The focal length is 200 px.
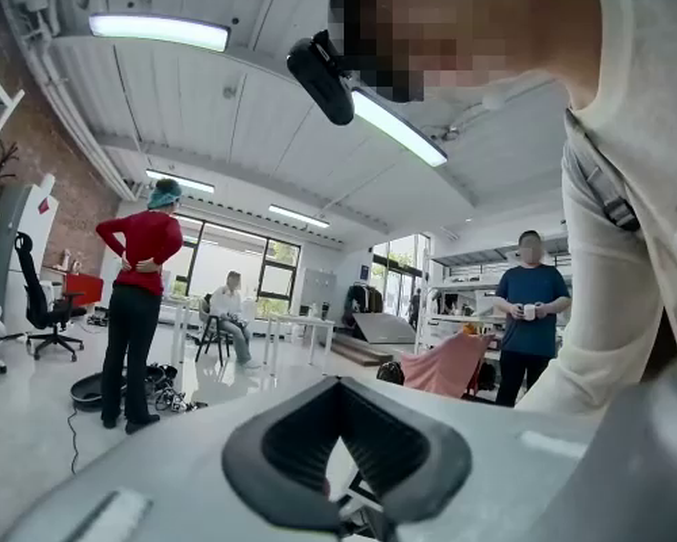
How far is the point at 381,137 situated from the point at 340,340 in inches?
159.13

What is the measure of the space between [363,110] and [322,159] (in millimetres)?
1260

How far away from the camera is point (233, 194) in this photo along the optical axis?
12.308 feet

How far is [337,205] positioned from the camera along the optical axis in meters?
3.813

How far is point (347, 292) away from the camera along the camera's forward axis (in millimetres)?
5983

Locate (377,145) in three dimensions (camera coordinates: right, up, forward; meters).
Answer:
(0.467, 1.510, 2.222)

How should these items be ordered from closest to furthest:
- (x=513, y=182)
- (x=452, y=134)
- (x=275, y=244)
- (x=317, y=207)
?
(x=452, y=134) < (x=513, y=182) < (x=317, y=207) < (x=275, y=244)

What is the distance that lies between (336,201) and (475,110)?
2523mm

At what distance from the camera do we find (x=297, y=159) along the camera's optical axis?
2635mm

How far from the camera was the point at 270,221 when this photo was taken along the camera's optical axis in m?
4.924

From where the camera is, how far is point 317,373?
272.2 cm

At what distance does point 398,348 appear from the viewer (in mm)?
4203

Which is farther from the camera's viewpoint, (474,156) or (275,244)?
(275,244)

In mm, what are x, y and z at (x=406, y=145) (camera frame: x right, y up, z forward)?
(655, 1202, 1733)

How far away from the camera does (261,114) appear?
1.880 metres

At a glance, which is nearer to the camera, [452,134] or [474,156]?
[452,134]

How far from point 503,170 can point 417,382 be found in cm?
273.7

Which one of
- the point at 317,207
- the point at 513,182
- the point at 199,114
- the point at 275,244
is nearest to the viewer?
the point at 199,114

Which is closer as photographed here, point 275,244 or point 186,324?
point 186,324

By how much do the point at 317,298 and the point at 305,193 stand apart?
262.8 cm

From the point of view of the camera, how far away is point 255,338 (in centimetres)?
437.1

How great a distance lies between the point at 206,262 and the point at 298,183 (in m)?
3.055

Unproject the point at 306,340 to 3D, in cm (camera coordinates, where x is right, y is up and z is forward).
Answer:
(-73.6, -162.2, 455.2)
